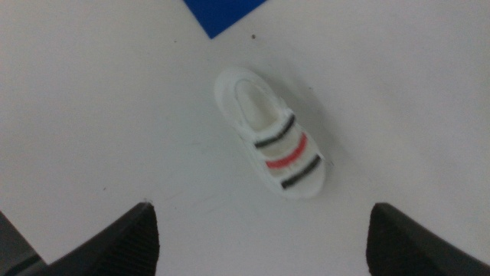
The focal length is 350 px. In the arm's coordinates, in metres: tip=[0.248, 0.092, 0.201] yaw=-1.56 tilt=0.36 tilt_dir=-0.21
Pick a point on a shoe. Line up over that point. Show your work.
Shoe: pixel (271, 142)
Spot straight below the gripper: (233, 171)
Offset right in the image ≈ 0.028 m
Offset up in the image ≈ 0.028 m
Image right, in the arm's axes = (cos(yaw), sin(yaw)) = (cos(-1.56), sin(-1.56)) = (0.011, -1.000)
Image up, in the arm's axes = (-sin(yaw), cos(yaw)) = (1.000, 0.011)
Move = offset right · image right + offset up · image up = 0.028 · (0.011, -1.000) + 0.028 · (1.000, 0.011) = (0.028, -0.028) m
Target = tip + move = (0.248, 0.092) + (0.028, -0.028) = (0.276, 0.064) m
Distance to move = √(0.028² + (-0.028)²) = 0.040 m
Lined up already (within 0.02 m)? 0.040 ≥ 0.02, so no
